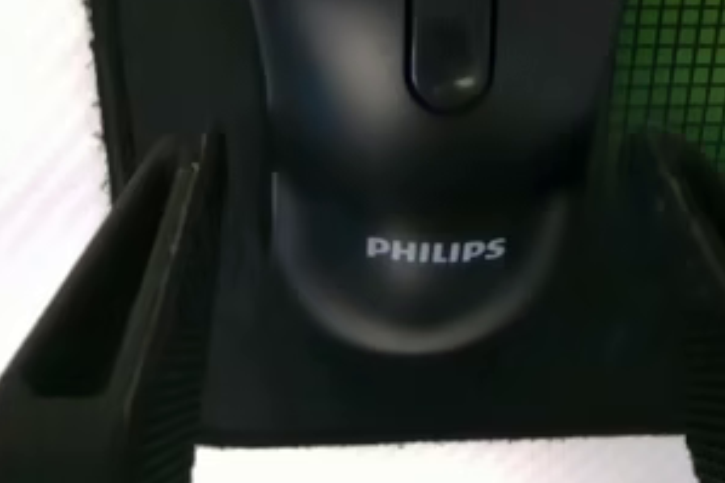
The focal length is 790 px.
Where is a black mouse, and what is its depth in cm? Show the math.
Position in the image: (420, 13)
Edges: (263, 49), (612, 49)
Size in pixels = 612 - 263 = 349 px
True size ≈ 4.8 cm
Depth = focal length × true size / size in pixels = 790 × 4.8 / 349 = 10.9 cm
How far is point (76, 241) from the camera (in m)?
0.150
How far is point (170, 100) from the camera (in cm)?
14.0
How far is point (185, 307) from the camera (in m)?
0.099
